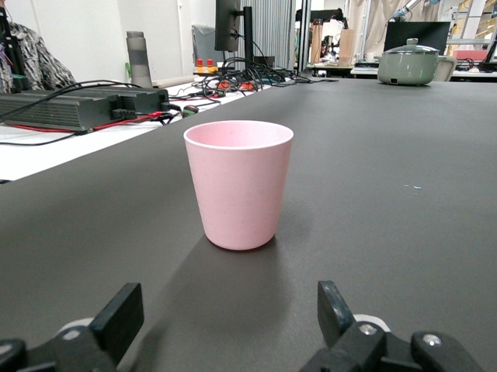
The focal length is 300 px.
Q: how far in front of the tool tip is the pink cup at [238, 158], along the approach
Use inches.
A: 0.9 inches
